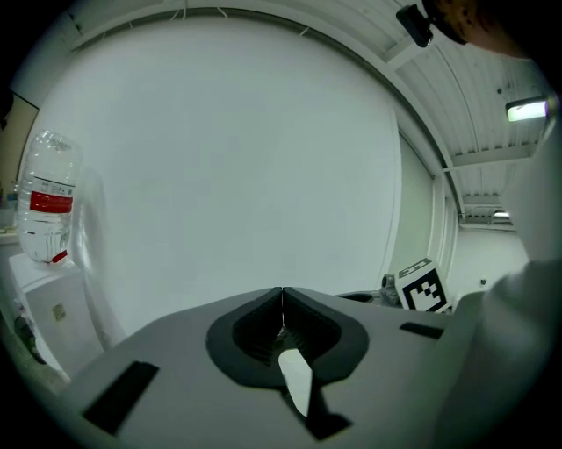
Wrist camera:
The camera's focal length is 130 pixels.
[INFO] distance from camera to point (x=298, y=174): 506 millimetres.
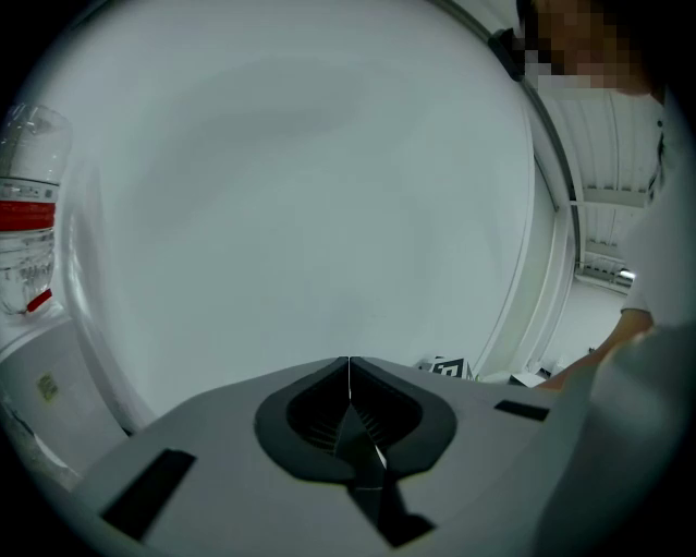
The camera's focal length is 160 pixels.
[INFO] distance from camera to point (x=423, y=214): 357 millimetres.
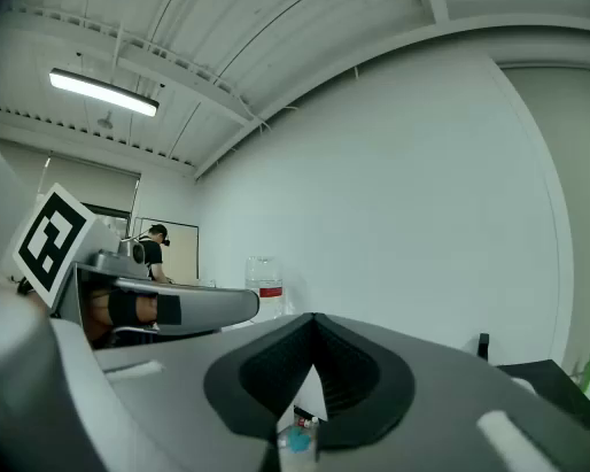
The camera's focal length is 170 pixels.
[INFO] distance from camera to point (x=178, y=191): 3047 millimetres.
